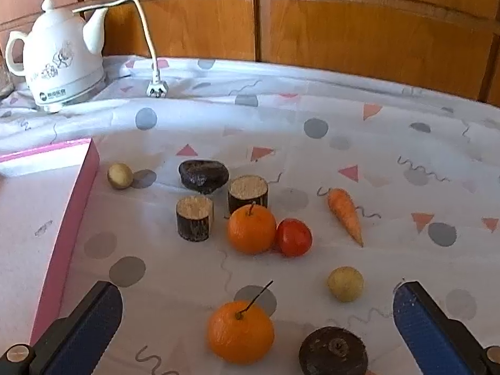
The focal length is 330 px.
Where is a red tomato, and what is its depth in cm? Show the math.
Location: (294, 238)
Edges: (291, 257), (296, 219)
Size in the image = √((296 - 291)² + (257 - 219)²) = 38 px
Real size ≈ 3.0 cm
Depth = focal length × real size / size in the image = 330 × 3.0 / 38 = 26.1 cm
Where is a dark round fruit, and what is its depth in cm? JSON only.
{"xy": [333, 359], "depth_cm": 17.2}
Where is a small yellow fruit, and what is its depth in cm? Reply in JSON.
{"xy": [346, 283], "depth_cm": 22.0}
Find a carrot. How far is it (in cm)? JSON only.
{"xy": [346, 214], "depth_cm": 28.5}
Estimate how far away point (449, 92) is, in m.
0.464
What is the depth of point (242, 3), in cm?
47.8
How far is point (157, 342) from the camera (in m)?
0.198
